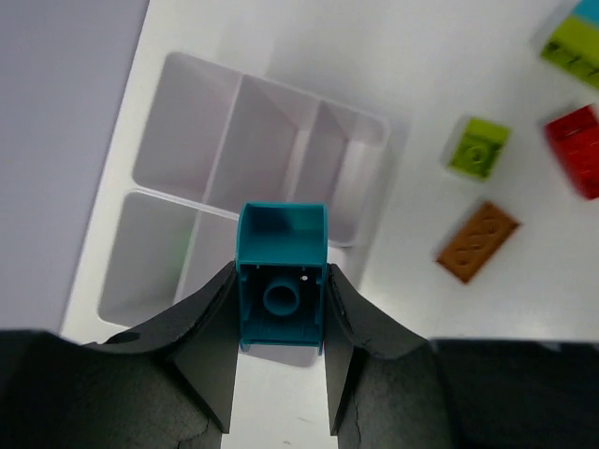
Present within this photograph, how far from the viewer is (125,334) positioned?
0.078m

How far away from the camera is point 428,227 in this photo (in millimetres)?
310

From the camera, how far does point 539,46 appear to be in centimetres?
28.7

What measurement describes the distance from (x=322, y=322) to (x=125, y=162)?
37.0cm

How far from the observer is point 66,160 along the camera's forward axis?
0.386 metres

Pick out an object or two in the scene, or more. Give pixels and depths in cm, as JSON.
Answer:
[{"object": "white tray", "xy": [182, 131], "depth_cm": 27.4}, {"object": "teal brick", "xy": [282, 282], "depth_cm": 13.2}]

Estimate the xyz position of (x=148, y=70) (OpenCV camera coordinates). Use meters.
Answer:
(-0.171, -0.178, 0.414)

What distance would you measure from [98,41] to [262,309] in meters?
0.382

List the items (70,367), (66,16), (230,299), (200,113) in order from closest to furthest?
(70,367), (230,299), (200,113), (66,16)

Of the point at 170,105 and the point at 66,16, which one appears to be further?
the point at 66,16

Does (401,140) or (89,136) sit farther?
(89,136)

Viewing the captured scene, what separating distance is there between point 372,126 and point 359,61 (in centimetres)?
9.8

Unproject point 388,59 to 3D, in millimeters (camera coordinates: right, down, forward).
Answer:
(81, -150, 326)

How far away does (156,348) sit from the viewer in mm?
65

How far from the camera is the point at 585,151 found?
260 millimetres

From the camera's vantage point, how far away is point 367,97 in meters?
0.331

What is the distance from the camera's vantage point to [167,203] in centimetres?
28.3

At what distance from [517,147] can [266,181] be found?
0.207 meters
